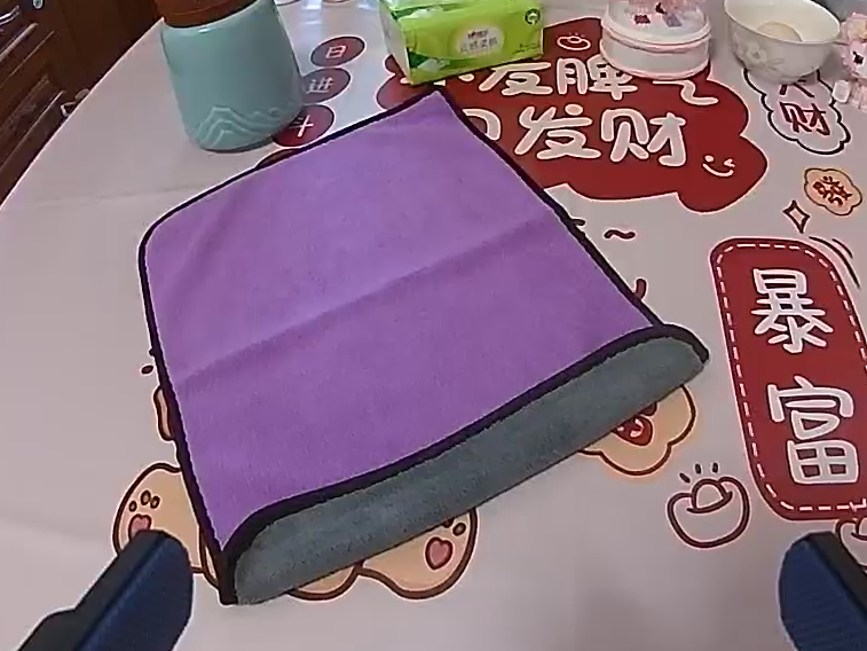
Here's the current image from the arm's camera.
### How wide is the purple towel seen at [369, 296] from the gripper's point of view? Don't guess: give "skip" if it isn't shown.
Probably around 0.299 m.

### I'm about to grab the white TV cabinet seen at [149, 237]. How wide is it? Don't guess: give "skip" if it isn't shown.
skip

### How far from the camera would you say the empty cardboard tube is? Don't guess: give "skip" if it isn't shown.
skip

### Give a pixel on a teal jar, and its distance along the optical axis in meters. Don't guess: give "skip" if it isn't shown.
[229, 67], 0.514 m

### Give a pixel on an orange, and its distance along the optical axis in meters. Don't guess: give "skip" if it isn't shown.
skip

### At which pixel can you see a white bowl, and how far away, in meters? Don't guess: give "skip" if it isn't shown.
[779, 31], 0.575 m

